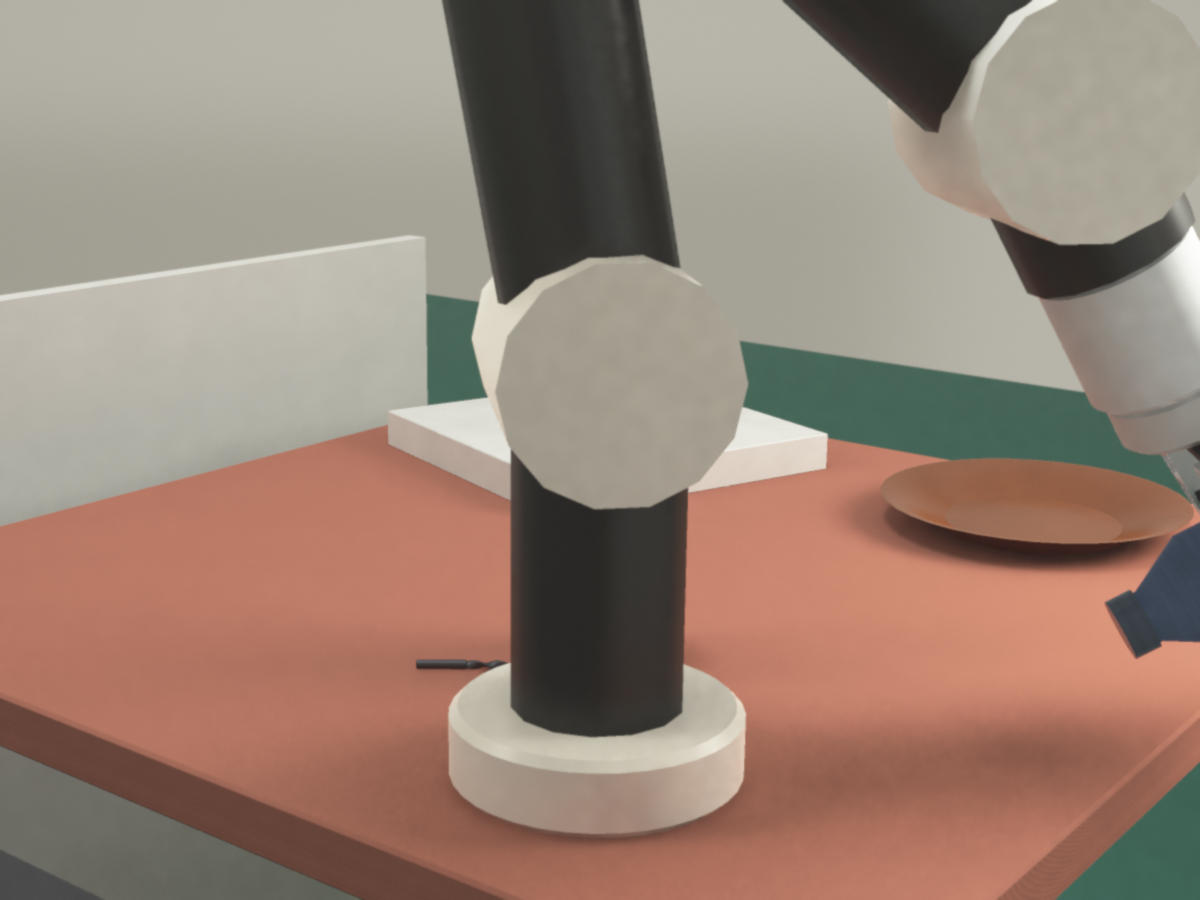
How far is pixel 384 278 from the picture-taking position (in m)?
1.614

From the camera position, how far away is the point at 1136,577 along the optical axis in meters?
1.090

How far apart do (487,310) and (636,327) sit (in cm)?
9.2

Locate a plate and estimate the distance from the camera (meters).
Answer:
(1036, 504), 1.227 meters

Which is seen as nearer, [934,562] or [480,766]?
[480,766]

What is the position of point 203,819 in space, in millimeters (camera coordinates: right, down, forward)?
(-178, 166, 809)

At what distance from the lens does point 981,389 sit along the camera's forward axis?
5593 millimetres

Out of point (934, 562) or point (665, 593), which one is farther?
point (934, 562)

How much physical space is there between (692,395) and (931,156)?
15.5cm

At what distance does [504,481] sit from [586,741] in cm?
49.1

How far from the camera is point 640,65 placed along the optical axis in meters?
0.711

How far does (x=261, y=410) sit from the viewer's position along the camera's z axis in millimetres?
1520

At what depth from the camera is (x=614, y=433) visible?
2.337 feet

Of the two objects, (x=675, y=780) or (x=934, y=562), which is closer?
(x=675, y=780)

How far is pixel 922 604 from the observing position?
1.037 m

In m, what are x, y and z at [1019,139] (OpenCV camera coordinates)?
(0.165, -0.122, 0.707)

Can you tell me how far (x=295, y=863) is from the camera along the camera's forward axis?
775 millimetres

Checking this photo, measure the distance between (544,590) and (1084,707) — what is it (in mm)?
305
